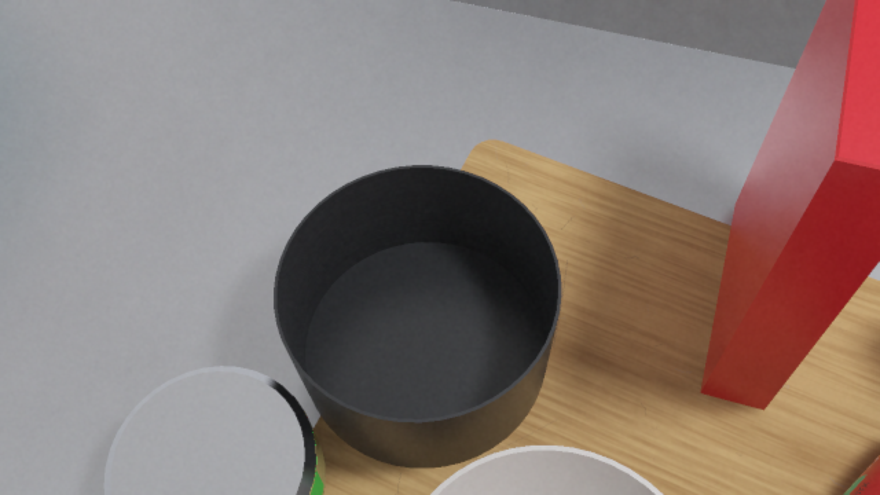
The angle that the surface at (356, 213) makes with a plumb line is 1°.
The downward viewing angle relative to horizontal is 60°.
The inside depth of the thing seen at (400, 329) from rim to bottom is 6.2 centimetres.
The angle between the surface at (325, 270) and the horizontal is 89°.
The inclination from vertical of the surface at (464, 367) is 90°.
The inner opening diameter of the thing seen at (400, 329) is 11.2 centimetres.
